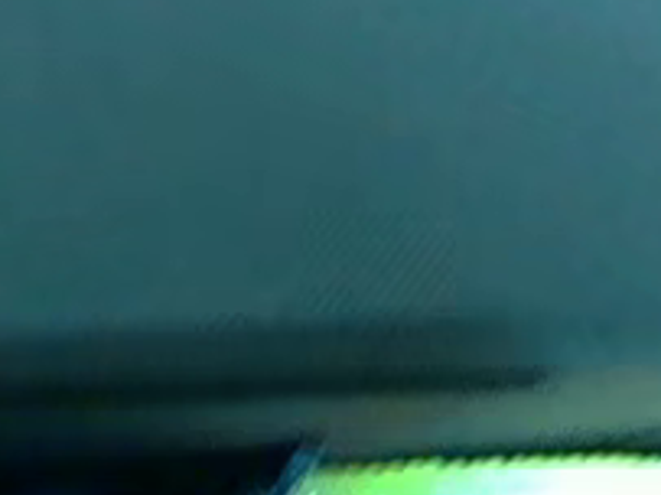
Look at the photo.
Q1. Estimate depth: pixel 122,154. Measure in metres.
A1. It's about 0.108 m away.

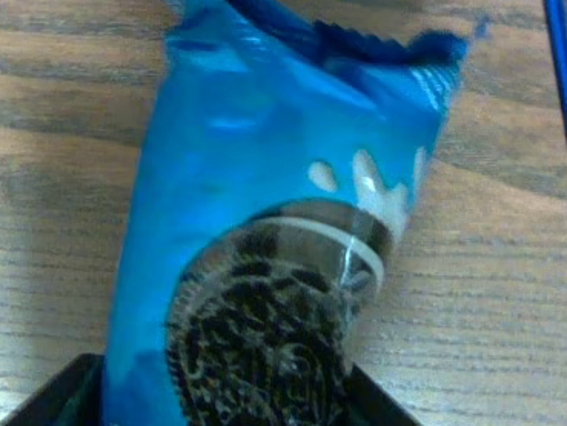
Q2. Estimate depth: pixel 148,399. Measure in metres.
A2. It's about 0.067 m away.

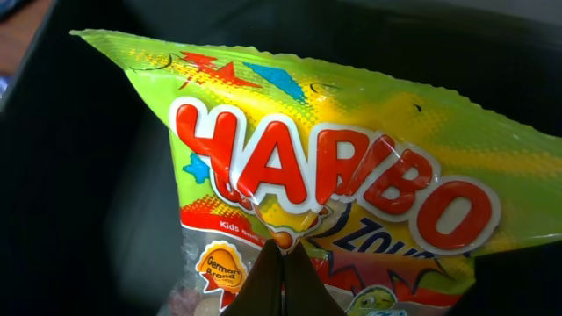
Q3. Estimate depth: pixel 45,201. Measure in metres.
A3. It's about 0.127 m away.

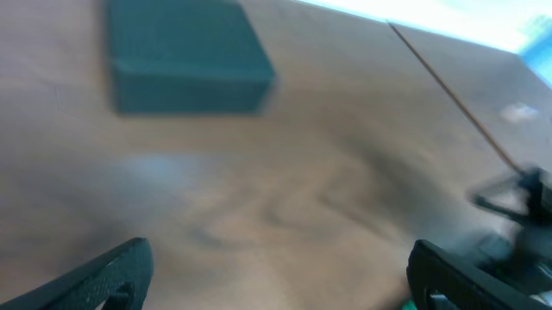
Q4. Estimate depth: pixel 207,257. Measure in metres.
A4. It's about 0.297 m away.

